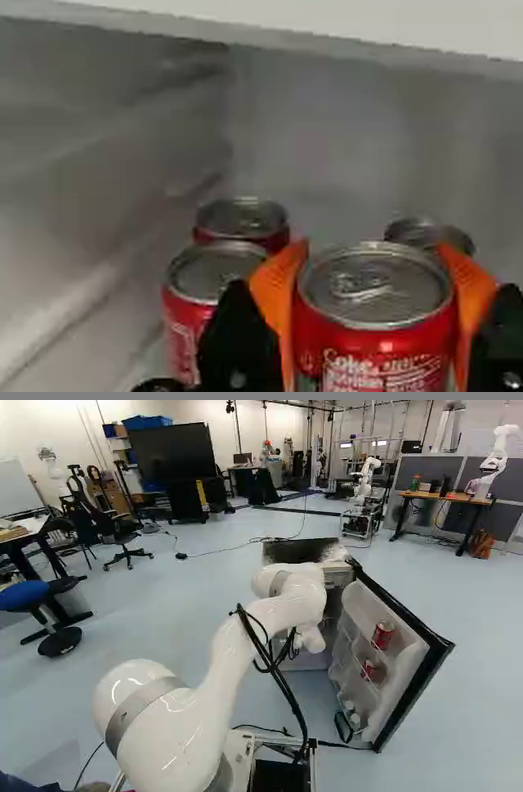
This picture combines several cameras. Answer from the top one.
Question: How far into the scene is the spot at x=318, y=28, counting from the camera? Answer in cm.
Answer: 8.3 centimetres

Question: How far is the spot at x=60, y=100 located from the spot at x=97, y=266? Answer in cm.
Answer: 9.2 centimetres

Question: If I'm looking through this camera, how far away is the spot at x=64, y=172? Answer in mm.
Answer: 247 millimetres

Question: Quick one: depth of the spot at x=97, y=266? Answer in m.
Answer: 0.282 metres

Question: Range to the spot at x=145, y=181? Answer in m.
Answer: 0.309 metres

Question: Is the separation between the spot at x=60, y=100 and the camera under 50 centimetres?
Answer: Yes

